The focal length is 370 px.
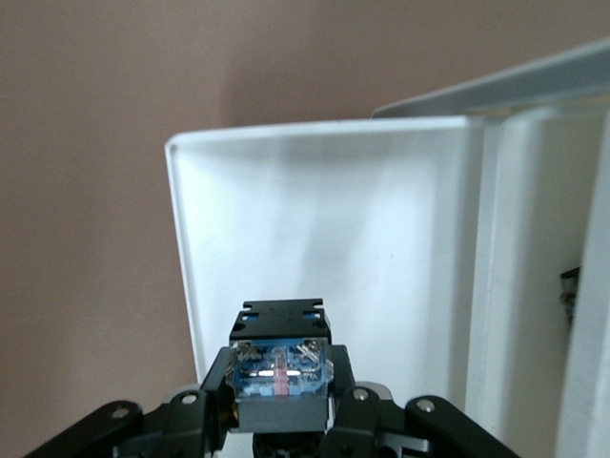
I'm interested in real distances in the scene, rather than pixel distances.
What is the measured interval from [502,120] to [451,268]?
115 millimetres

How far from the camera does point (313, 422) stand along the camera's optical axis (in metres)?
0.123

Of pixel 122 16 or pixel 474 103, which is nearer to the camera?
pixel 474 103

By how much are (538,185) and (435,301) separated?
0.356ft

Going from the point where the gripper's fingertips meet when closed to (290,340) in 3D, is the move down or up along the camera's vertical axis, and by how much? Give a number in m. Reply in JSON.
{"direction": "up", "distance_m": 0.023}

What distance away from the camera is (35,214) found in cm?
27.9

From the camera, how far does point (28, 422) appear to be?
31.8 cm

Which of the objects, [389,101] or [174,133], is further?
[389,101]

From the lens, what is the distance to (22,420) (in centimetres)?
31.6

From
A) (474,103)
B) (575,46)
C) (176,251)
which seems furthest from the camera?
(575,46)

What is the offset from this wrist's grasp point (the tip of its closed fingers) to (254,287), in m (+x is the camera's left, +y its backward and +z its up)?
(0.024, -0.078, 0.022)

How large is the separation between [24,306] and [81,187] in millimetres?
110

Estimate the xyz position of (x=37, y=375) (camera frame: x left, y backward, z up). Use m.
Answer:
(0.228, -0.309, -0.123)

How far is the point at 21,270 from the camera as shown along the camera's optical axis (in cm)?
28.7

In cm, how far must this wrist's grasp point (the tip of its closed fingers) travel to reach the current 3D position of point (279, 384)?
4.5

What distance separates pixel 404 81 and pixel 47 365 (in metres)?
0.384

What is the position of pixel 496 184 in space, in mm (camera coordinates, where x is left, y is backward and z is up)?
(-99, -193, 24)

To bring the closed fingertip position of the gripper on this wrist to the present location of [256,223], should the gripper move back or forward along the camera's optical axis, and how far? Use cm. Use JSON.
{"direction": "forward", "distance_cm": 6.8}

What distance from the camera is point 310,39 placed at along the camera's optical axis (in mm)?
284

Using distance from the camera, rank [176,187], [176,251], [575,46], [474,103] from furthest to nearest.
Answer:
1. [575,46]
2. [176,251]
3. [176,187]
4. [474,103]

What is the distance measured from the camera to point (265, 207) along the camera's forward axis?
0.756ft

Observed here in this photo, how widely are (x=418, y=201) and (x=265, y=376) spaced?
0.164 metres

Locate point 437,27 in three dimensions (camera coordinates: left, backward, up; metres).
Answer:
(-0.107, -0.299, 0.166)

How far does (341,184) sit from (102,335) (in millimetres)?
241

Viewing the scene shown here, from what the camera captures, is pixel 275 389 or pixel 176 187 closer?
pixel 275 389

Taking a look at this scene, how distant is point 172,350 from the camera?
1.067 feet

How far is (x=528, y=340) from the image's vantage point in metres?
0.254
